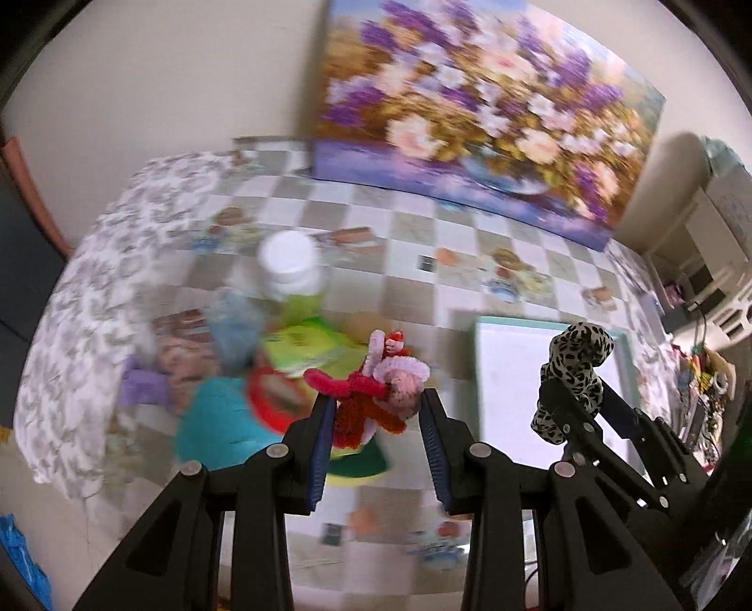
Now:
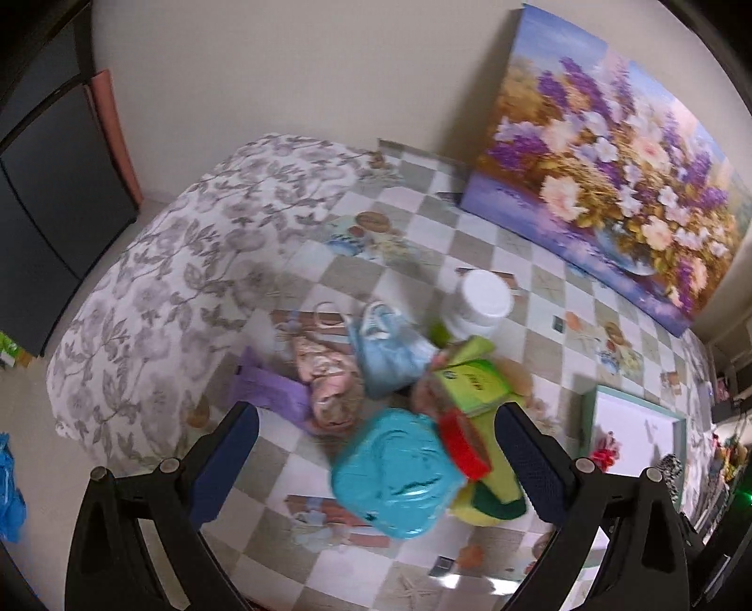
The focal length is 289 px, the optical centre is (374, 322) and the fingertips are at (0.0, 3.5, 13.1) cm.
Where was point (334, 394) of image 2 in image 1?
[184, 377]
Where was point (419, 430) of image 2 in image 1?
[231, 392]
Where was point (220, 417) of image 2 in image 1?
[129, 421]
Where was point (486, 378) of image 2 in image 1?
[314, 333]
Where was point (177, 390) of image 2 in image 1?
[97, 408]
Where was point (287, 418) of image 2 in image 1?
[163, 407]
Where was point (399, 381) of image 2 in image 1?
[243, 355]
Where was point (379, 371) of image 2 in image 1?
[227, 349]
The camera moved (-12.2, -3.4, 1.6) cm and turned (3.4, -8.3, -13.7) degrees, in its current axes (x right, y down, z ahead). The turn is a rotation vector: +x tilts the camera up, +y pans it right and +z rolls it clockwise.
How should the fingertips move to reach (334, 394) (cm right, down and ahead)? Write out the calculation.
Same point in image 1: (184, 377)
Lens distortion: too large to triangulate
Estimated depth: about 24.2 cm
Right of the camera: about -3.4 cm
Down from the camera: about 6.2 cm
Offset = (right, down, depth) - fingertips = (-3.4, 6.2, 24.2) - (0.0, 3.5, 13.1) = (-3.4, 2.7, 11.1) cm
Would closing now pinch that exact spot? no
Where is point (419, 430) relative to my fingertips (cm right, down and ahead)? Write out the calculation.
Same point in image 1: (231, 392)
Lens distortion: too large to triangulate
Estimated depth: about 18.8 cm
Right of the camera: about 3.1 cm
Down from the camera: about 7.4 cm
Offset = (right, down, depth) - fingertips = (3.1, 7.4, 18.8) - (0.0, 3.5, 13.1) = (3.1, 3.9, 5.7) cm
Would closing now pinch that exact spot? no
